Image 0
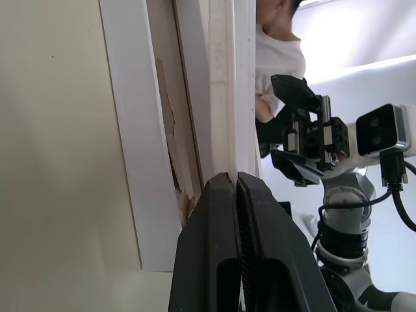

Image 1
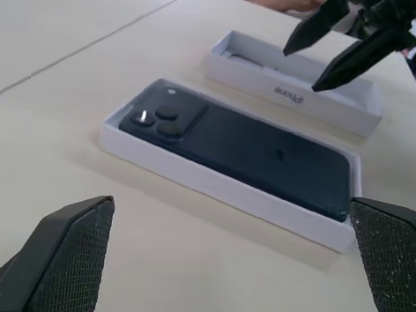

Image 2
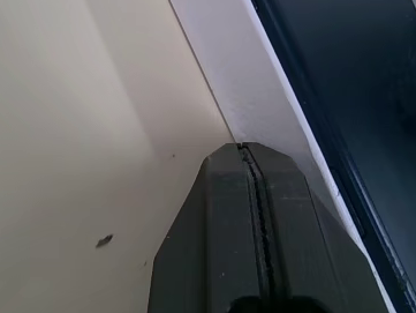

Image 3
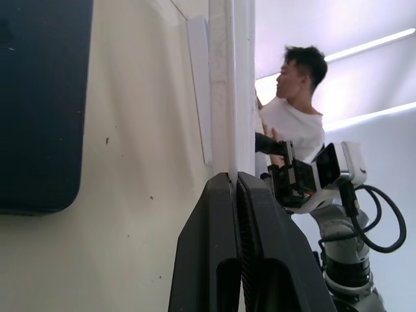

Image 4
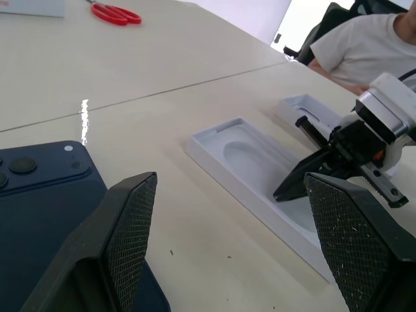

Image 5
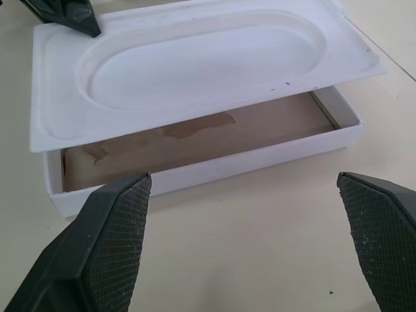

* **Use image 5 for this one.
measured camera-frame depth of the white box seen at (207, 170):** 6.8 inches
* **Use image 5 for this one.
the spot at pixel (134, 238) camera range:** 3.4 inches
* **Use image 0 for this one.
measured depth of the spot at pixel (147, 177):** 4.5 inches
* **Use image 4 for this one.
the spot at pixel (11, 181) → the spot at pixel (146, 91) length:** 7.6 inches
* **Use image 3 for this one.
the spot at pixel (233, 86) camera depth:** 3.6 inches
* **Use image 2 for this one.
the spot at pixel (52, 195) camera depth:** 3.2 inches
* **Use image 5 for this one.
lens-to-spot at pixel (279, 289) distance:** 5.6 inches
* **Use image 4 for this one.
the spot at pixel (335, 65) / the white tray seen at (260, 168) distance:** 32.6 inches
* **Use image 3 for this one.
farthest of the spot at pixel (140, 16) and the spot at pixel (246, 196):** the spot at pixel (140, 16)
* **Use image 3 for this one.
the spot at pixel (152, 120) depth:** 7.4 inches
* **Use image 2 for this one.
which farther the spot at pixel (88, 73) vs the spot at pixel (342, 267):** the spot at pixel (88, 73)
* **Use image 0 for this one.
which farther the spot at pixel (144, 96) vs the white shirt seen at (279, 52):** the white shirt seen at (279, 52)
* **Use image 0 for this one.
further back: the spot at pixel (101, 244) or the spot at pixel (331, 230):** the spot at pixel (331, 230)
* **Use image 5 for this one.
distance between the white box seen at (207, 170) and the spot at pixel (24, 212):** 4.1 inches
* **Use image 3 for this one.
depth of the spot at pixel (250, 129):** 4.1 inches
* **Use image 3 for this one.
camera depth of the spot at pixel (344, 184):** 10.5 inches
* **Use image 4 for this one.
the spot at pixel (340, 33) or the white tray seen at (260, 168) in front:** the white tray seen at (260, 168)
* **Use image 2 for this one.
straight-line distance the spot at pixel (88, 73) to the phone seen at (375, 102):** 2.7 inches
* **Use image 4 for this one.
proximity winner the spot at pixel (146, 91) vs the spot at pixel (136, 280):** the spot at pixel (136, 280)
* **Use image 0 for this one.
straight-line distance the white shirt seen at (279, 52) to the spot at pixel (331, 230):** 31.8 inches
